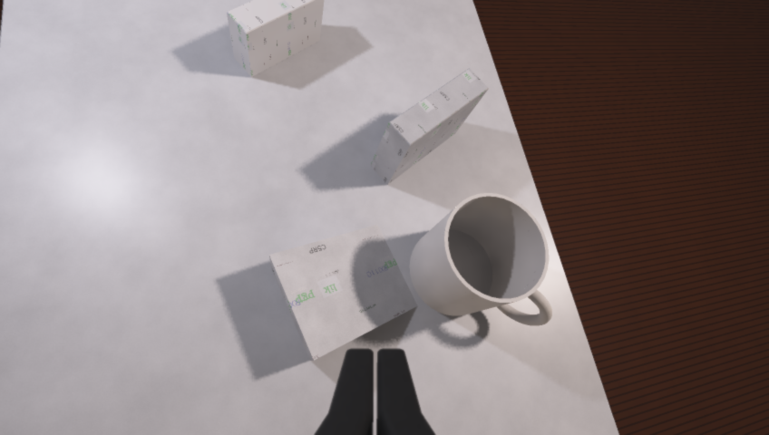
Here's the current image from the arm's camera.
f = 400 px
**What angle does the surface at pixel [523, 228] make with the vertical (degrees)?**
0

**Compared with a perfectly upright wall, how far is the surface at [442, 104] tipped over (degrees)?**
90

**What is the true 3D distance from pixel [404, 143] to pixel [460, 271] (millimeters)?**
144

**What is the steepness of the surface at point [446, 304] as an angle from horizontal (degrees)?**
90

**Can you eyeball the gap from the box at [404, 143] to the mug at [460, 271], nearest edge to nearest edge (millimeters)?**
66

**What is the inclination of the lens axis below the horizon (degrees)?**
67

